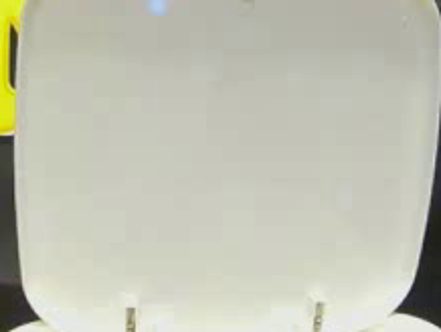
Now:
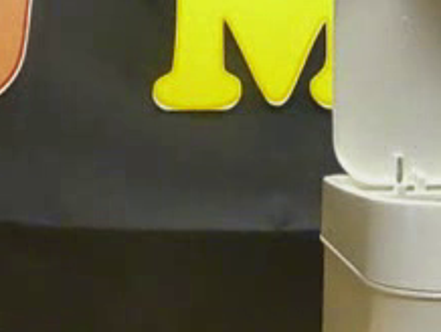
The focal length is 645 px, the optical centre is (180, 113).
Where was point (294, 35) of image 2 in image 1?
hidden
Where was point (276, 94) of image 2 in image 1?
hidden
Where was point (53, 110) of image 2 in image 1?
out of view
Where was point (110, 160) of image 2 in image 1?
out of view
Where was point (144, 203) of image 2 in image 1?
out of view
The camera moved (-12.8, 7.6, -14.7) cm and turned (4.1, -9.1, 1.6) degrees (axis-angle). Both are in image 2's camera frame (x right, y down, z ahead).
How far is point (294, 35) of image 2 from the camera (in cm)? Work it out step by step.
Same point in image 1: hidden, so can't triangulate
Estimated depth: about 77.7 cm
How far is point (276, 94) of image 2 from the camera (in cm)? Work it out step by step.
Same point in image 1: hidden, so can't triangulate
Estimated depth: about 77.6 cm
